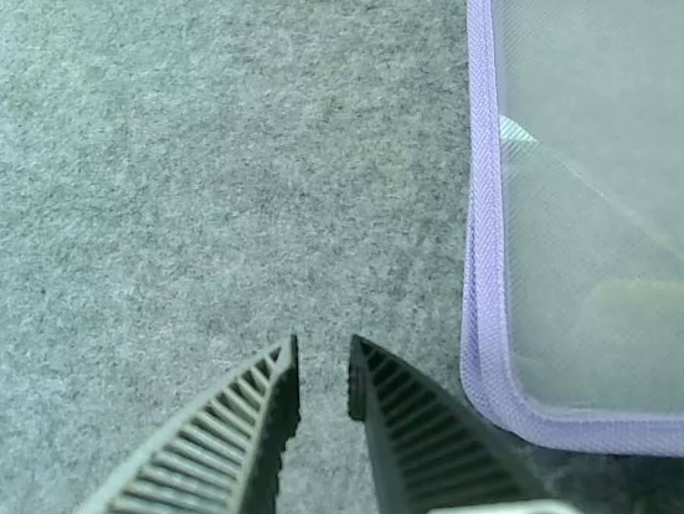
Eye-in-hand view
> What depth would a depth sensor at the camera report for pixel [528, 118] in centimeters? Just the number.
22.1
> camera to pixel [266, 31] distance pls
(Unit: centimeters) Just the number.
27.3
> Find the depth of pixel [672, 319]. (Unit: centimeters) Just the number.
17.8
> Which is closest to the camera between pixel [414, 66] and pixel [592, 375]?
pixel [592, 375]
